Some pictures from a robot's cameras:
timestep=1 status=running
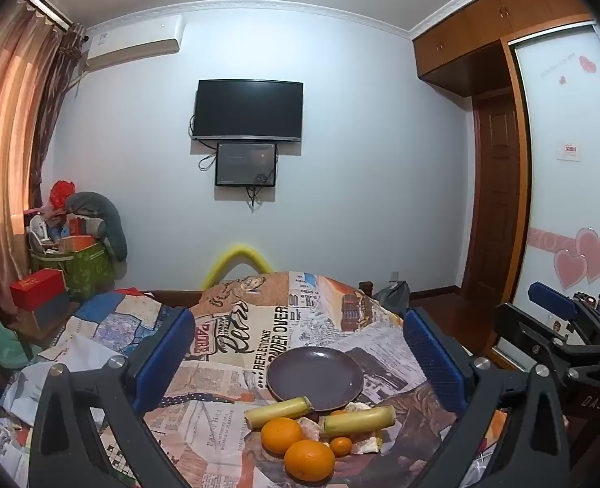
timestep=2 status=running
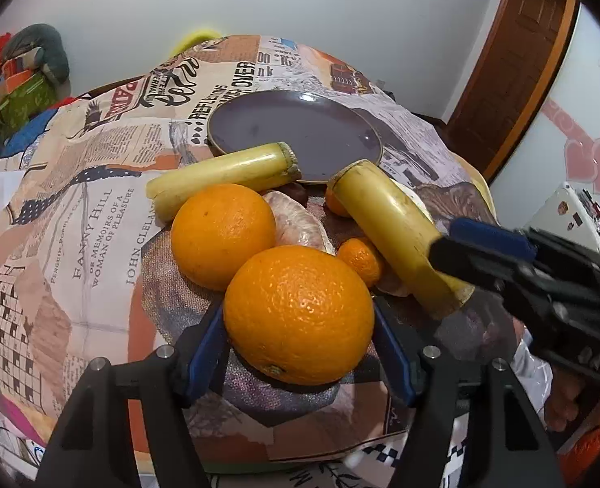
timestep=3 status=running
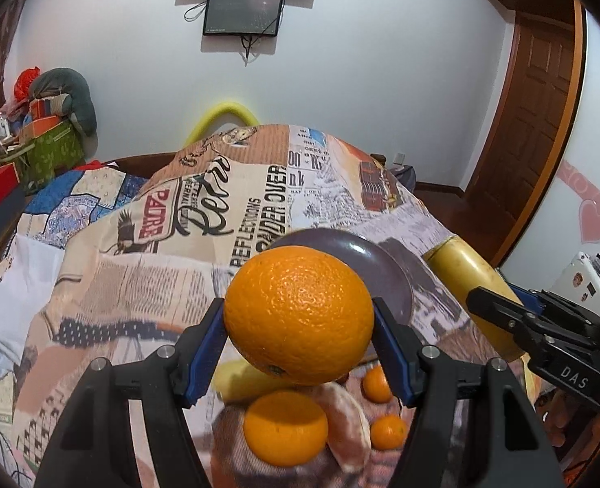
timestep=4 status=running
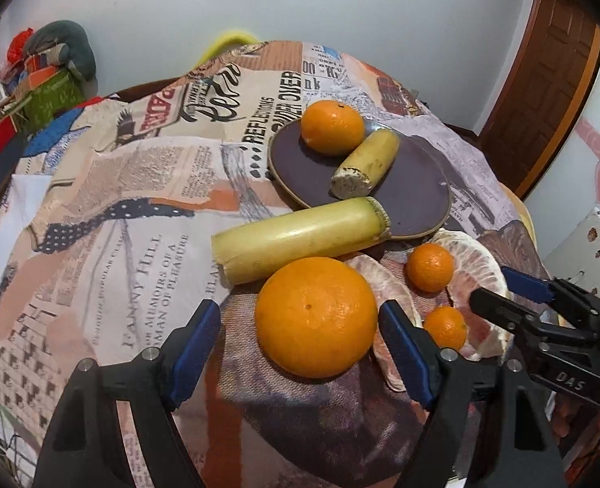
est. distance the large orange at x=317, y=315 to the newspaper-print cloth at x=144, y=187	0.6 ft
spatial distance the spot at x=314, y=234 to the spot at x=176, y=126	0.8 ft
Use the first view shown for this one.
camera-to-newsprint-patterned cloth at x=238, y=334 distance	2.1 ft
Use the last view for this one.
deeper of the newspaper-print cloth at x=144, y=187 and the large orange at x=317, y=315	The newspaper-print cloth
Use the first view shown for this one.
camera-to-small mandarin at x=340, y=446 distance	0.9 ft
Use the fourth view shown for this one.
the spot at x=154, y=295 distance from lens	0.4 ft
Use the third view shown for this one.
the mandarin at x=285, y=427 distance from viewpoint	0.4 ft
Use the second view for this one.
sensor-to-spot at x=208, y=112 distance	0.9 ft
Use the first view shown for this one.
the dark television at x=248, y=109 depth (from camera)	4.8 ft
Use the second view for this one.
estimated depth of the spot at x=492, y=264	0.3 ft
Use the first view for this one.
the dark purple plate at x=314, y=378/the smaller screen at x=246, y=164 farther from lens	The smaller screen
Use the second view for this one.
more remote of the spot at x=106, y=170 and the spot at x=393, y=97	The spot at x=393, y=97
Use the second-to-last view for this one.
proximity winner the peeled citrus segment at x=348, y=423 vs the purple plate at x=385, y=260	The peeled citrus segment
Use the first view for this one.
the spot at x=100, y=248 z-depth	4.3 ft
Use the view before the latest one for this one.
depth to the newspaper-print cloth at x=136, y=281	0.8 ft
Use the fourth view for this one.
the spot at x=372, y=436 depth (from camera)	0.3 ft
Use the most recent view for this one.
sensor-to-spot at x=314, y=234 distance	0.5 ft
